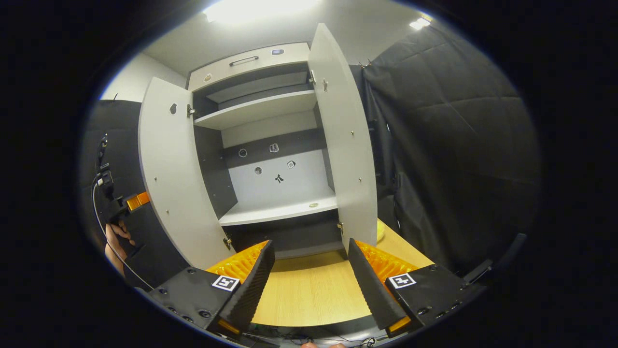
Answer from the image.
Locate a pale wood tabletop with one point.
x=309, y=290
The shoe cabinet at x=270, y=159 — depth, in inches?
around 30.2 in
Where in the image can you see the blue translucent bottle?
not in this picture
